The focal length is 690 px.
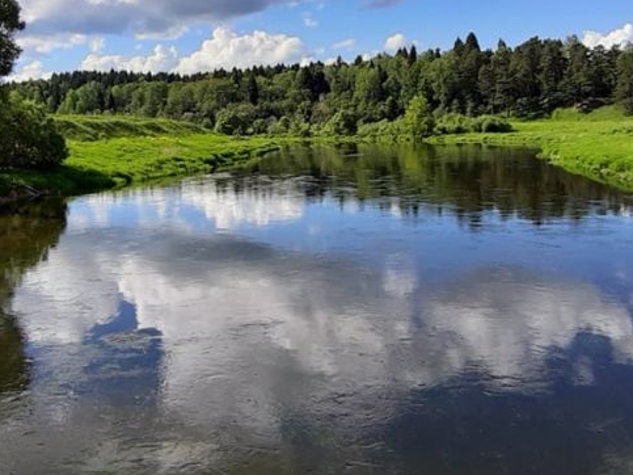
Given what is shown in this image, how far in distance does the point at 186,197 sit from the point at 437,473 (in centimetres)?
3704

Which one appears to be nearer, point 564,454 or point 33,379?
point 564,454

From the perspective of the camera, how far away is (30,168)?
169 ft

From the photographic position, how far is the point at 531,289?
21114 mm

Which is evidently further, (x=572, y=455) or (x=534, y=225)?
(x=534, y=225)

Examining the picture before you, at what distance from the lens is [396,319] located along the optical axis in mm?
18285

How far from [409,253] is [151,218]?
16.3 m

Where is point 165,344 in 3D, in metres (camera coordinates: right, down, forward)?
(-3.60, 2.46, 16.67)

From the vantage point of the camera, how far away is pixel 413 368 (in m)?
15.0

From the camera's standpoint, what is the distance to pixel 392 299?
66.2ft

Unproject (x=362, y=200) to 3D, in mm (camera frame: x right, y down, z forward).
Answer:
(2801, -2444, 42651)

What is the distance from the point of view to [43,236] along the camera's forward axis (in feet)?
103

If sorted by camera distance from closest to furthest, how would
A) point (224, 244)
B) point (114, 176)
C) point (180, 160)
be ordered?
point (224, 244), point (114, 176), point (180, 160)

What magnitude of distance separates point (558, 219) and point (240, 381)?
23.8 metres

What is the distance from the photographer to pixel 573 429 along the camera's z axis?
12336 mm

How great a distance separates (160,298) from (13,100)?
38455 millimetres

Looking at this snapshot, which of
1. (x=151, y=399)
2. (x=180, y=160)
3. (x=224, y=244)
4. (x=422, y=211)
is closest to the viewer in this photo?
(x=151, y=399)

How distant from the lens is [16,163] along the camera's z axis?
50882mm

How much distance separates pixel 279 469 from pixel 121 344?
279 inches

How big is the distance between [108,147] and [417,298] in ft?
200

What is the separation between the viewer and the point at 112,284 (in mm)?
22479

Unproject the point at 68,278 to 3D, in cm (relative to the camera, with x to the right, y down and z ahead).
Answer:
(-834, 131, 2317)
